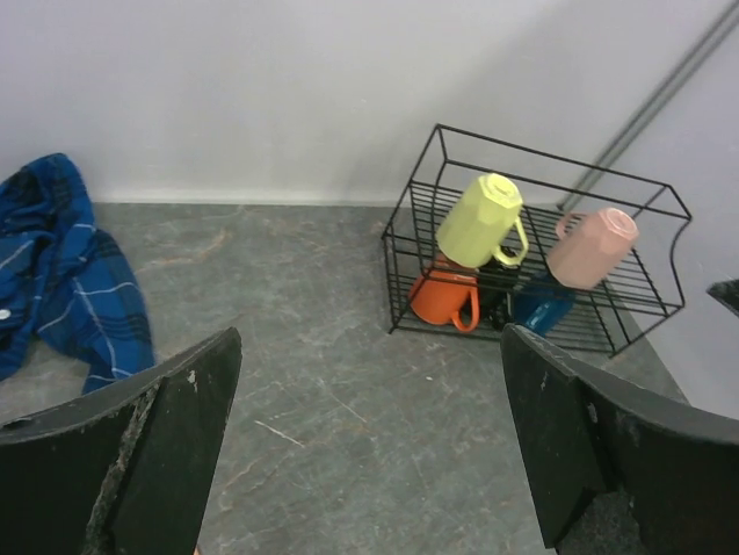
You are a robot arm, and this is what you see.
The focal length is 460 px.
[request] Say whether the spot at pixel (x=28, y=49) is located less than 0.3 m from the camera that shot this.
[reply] No
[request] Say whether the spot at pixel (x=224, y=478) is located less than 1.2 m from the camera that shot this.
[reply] Yes
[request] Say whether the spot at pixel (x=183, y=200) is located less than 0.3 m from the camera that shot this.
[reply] No
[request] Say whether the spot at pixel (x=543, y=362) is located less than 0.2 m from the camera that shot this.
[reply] Yes
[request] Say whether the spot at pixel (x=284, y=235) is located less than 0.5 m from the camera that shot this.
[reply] No
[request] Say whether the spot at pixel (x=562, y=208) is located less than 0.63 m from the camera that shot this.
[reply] No
